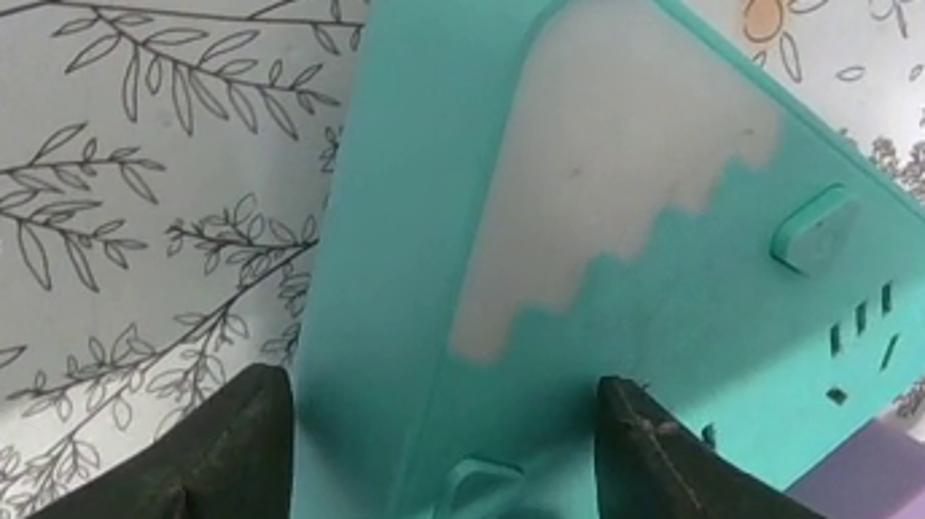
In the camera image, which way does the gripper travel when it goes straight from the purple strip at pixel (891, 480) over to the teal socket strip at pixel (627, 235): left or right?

left

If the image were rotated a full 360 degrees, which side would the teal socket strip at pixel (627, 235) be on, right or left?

right

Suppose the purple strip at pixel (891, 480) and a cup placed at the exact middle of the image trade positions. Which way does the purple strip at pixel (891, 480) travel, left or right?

left

